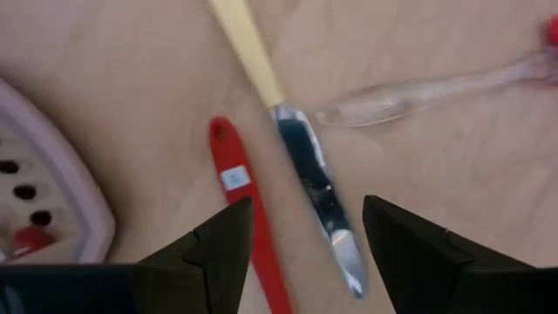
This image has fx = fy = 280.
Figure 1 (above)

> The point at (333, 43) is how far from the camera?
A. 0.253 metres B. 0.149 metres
B.
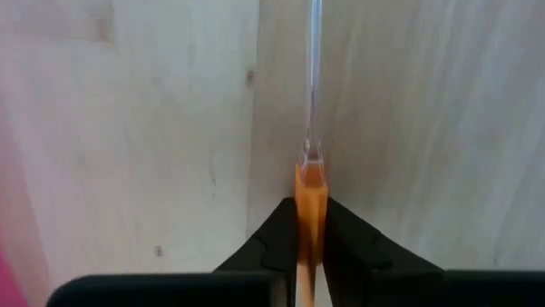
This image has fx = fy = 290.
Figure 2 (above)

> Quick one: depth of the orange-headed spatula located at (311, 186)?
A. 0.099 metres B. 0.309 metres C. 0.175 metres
A.
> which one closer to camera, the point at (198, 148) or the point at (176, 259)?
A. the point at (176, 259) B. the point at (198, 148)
B.
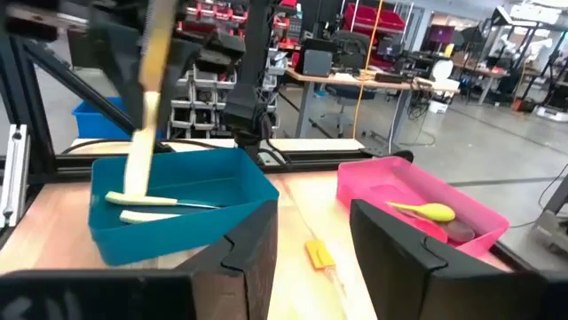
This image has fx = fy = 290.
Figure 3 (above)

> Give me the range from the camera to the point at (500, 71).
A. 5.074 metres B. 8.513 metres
A.
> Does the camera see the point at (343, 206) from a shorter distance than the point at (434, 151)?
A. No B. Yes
B.
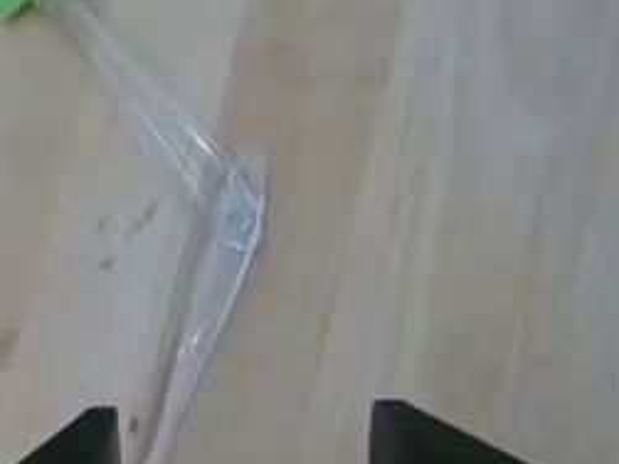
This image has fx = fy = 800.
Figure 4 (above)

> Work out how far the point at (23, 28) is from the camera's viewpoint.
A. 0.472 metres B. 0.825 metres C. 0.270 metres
C.
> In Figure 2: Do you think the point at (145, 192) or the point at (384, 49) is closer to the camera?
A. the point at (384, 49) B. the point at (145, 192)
A.
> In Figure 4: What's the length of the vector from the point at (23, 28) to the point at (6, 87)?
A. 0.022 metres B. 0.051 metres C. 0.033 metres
A.
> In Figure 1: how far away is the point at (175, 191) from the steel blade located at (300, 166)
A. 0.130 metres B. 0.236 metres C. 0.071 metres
C.
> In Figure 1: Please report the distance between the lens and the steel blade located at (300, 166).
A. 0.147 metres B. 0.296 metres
A.
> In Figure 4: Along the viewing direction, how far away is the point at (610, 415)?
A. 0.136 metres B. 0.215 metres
B.
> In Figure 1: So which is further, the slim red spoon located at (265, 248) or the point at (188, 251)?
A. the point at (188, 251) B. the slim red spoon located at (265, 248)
B.
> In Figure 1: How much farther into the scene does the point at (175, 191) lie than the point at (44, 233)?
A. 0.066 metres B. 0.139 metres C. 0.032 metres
C.
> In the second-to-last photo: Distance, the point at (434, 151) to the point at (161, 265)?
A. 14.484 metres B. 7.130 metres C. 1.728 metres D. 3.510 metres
D.
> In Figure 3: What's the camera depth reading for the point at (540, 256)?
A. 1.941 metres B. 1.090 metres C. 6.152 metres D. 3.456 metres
A.
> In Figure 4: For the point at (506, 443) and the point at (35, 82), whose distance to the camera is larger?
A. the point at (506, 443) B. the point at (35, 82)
B.
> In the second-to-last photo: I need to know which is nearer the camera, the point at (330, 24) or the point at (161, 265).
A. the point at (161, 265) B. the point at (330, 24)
A.
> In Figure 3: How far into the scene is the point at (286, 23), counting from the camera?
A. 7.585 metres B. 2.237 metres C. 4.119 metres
B.
